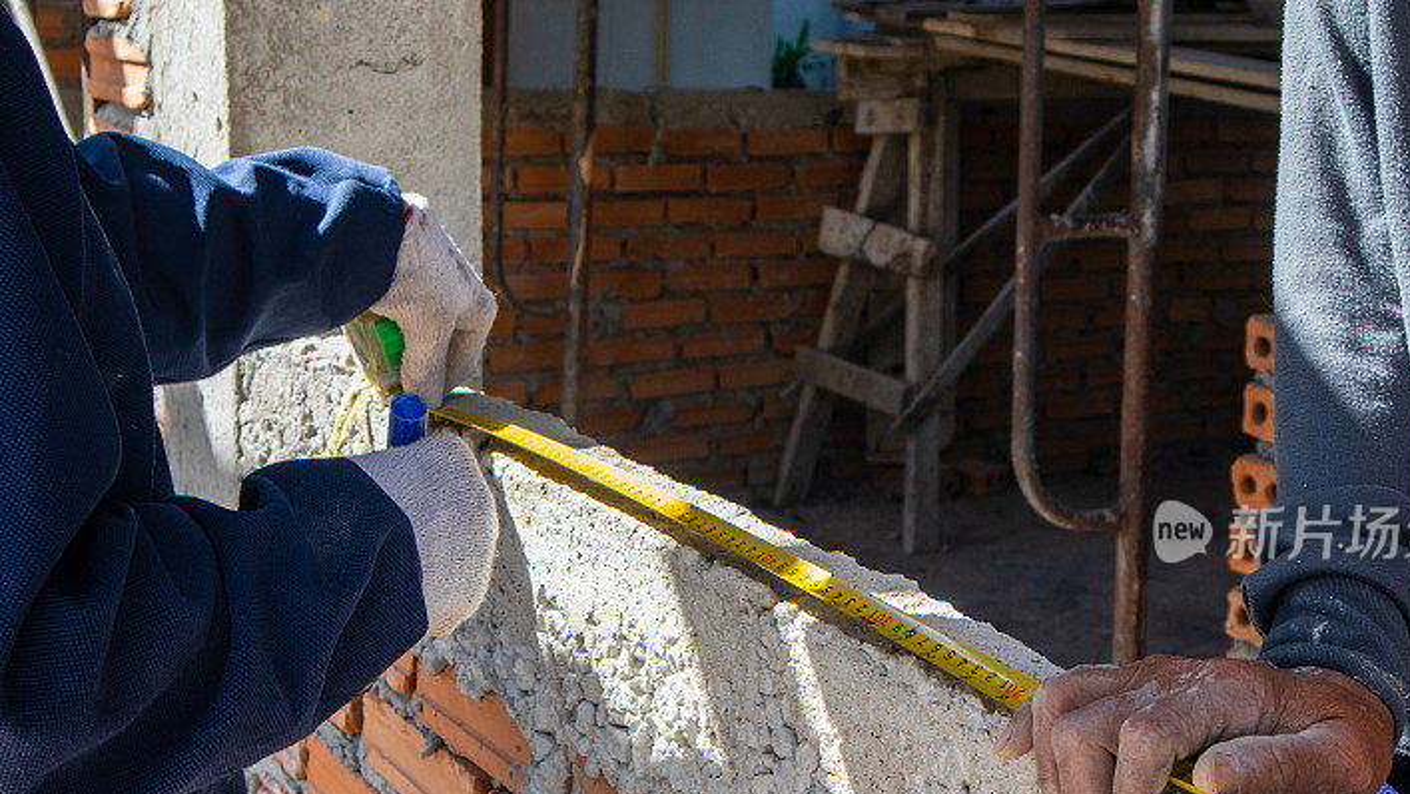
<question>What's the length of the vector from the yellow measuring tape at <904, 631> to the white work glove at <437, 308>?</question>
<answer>0.50 m.</answer>
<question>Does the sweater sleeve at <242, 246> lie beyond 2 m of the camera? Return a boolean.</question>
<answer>False</answer>
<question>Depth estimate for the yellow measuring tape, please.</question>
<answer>1.48 m.</answer>
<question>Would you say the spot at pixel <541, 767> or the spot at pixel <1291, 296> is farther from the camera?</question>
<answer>The spot at pixel <541, 767>.</answer>
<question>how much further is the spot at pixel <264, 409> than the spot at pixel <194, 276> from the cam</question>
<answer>0.45 m.</answer>
